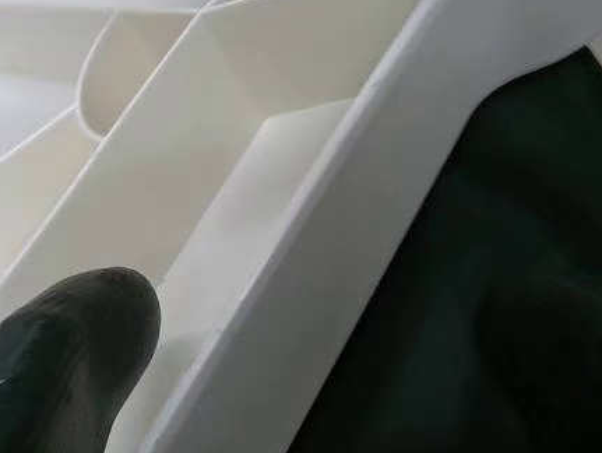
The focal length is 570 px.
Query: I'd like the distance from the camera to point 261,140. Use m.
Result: 0.145 meters
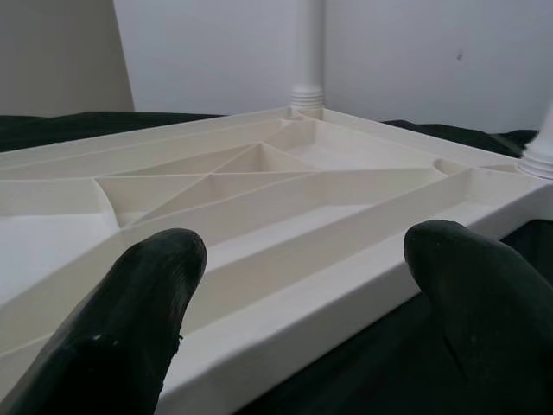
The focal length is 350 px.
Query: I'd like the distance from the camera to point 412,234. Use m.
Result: 0.098 meters
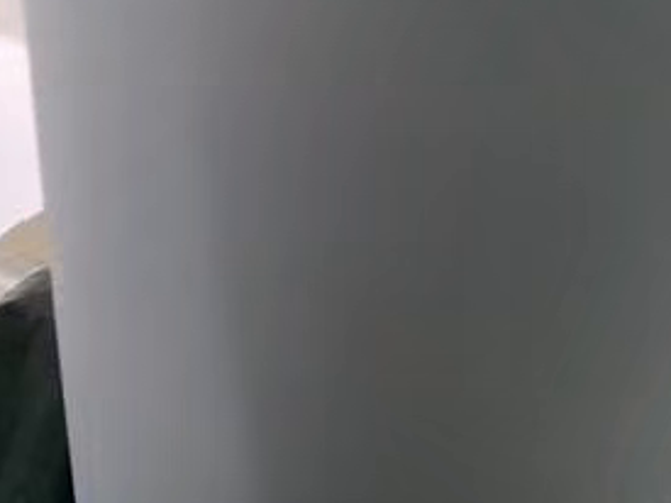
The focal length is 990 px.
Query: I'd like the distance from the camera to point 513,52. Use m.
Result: 0.053 meters
